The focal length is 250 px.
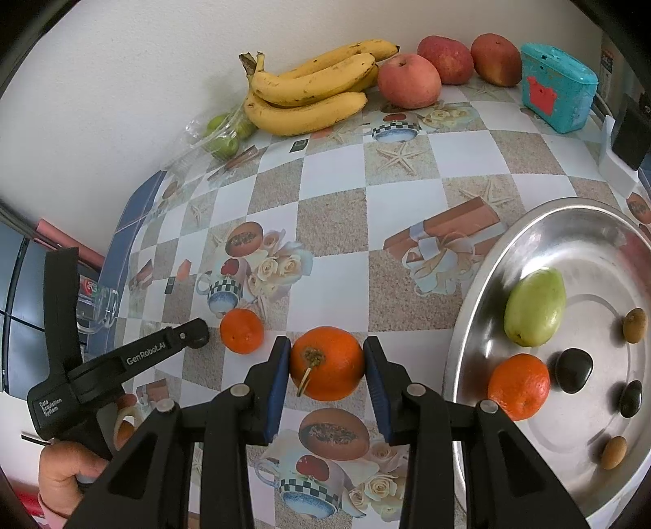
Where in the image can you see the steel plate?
[570,228]

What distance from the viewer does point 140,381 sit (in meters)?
0.26

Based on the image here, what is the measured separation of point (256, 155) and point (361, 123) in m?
0.15

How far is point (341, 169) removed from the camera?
0.23 meters

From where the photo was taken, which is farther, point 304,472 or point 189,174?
point 189,174

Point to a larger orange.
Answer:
[326,363]

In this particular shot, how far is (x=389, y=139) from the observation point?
0.722ft

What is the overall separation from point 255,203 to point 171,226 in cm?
18.2

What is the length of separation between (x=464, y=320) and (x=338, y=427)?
0.11 metres

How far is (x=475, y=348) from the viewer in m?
0.12

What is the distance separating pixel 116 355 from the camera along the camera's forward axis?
0.10 metres

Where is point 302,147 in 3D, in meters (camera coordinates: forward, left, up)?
(0.268, 0.026, 0.158)

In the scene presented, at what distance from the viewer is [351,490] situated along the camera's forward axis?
131 mm

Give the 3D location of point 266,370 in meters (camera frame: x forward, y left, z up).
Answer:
(0.087, 0.022, -0.034)

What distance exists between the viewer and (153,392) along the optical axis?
0.25 meters

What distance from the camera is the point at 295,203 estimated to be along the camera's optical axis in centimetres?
23.9

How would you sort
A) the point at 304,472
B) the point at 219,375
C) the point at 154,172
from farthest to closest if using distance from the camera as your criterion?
the point at 154,172, the point at 219,375, the point at 304,472

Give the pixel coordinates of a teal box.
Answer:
(560, 88)

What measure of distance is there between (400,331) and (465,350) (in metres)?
0.05

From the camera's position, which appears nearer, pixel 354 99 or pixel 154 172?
pixel 354 99

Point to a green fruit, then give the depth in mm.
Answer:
(535, 307), 101 mm
